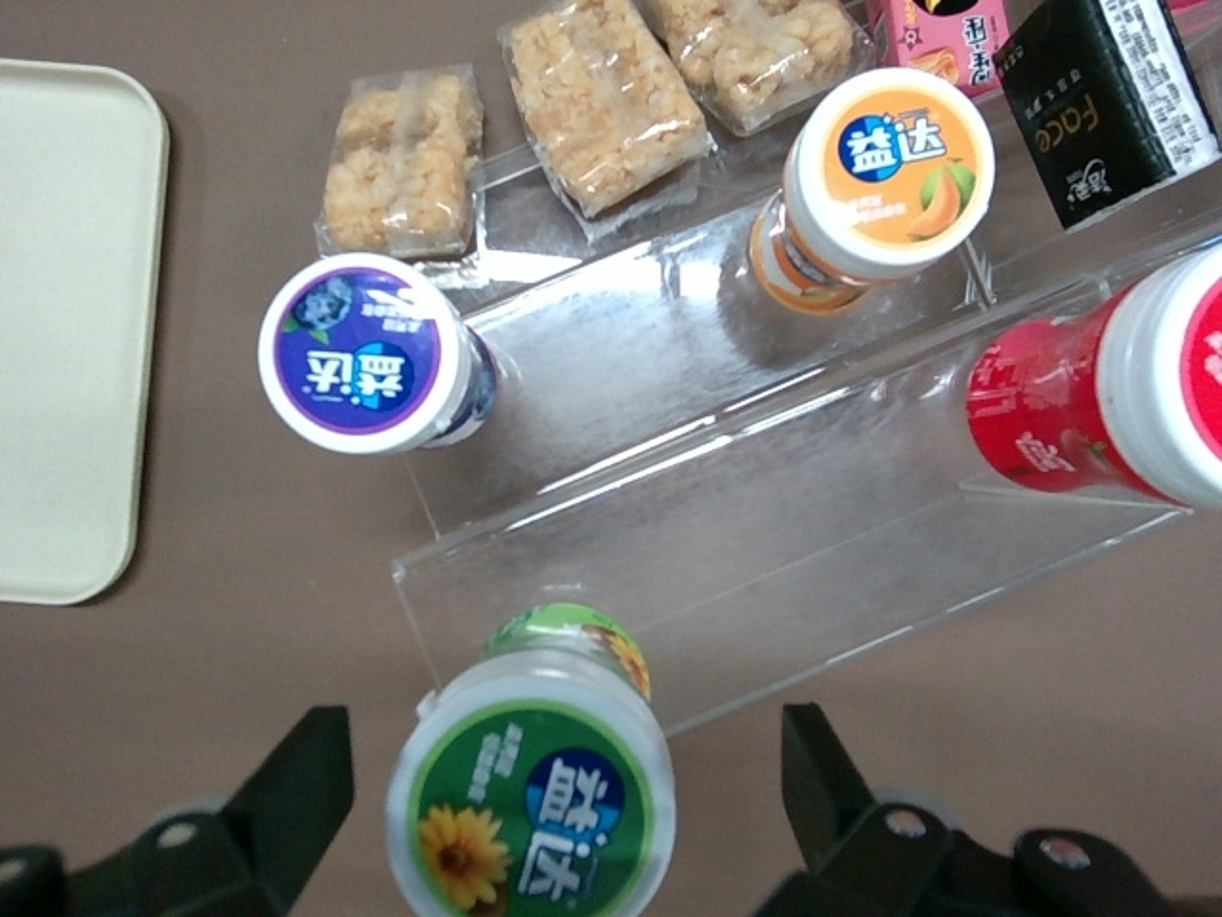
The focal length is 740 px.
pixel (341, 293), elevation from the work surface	17.3 cm.
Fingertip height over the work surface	21.3 cm.
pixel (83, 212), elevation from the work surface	0.0 cm.
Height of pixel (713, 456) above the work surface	14.5 cm.
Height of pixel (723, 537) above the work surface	14.3 cm.
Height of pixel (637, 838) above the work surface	23.4 cm.
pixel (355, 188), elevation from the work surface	4.9 cm.
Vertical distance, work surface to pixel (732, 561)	14.2 cm.
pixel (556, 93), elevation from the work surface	3.2 cm.
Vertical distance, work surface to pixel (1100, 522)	14.8 cm.
